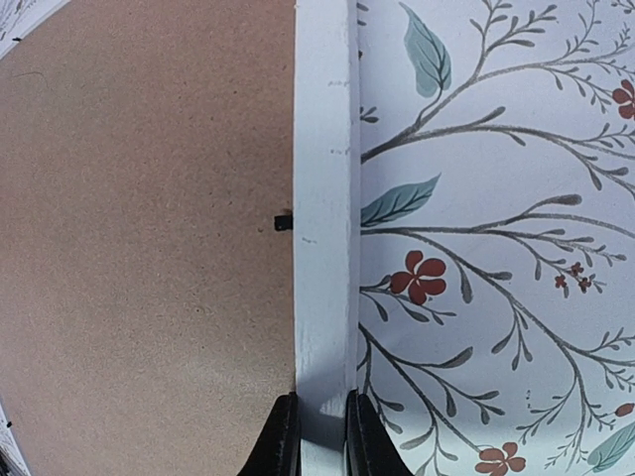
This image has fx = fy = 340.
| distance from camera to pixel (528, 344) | 85 millimetres |
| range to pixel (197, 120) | 100 millimetres |
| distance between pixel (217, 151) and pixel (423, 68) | 66 millimetres |
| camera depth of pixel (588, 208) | 76 millimetres |
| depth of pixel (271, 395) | 101 millimetres |
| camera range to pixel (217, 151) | 99 millimetres |
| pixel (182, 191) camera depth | 103 millimetres |
